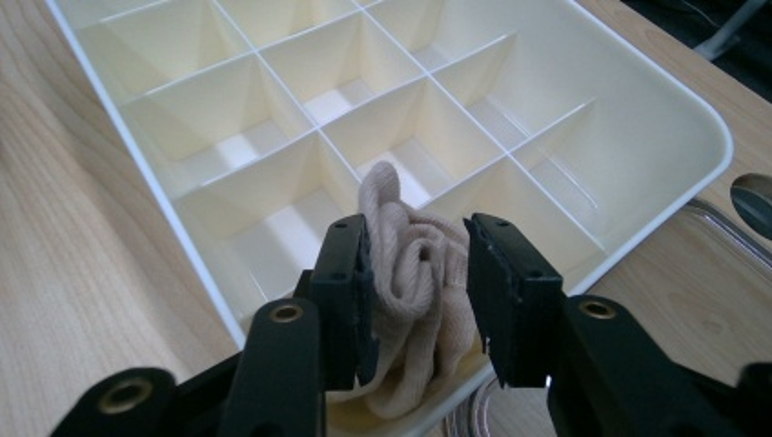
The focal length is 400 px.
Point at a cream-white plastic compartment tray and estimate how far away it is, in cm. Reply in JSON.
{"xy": [543, 166], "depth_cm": 22.9}
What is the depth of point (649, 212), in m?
0.18
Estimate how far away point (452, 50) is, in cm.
25.8
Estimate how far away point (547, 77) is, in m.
0.21
